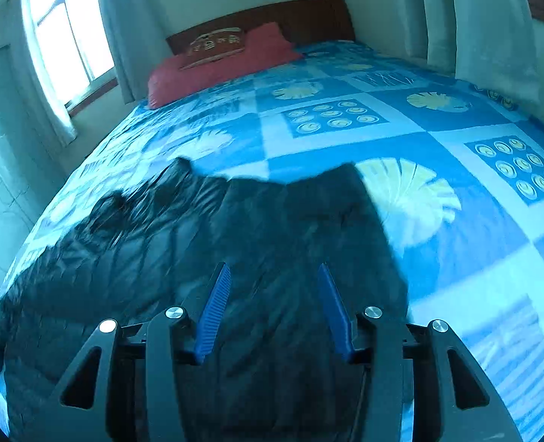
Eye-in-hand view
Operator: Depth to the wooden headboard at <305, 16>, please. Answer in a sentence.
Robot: From the viewpoint of this photo, the wooden headboard at <305, 16> is 38.9 inches away.
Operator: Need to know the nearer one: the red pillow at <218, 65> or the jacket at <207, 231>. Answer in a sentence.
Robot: In the depth comparison of the red pillow at <218, 65> and the jacket at <207, 231>, the closer one is the jacket.
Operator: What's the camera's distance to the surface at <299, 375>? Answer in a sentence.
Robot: Relative to the camera, the surface at <299, 375> sits at a depth of 4.7 inches.
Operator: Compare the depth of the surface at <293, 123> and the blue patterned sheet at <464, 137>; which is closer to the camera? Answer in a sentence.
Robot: Comparing how far the surface at <293, 123> and the blue patterned sheet at <464, 137> are from the camera, the nearer is the blue patterned sheet at <464, 137>.
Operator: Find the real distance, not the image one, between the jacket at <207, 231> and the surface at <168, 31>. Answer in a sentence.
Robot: The 3D distance between the jacket at <207, 231> and the surface at <168, 31> comes to 62.7 inches.
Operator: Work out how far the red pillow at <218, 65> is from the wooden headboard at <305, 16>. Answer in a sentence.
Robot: The segment joining the red pillow at <218, 65> and the wooden headboard at <305, 16> has a length of 27.1 inches.
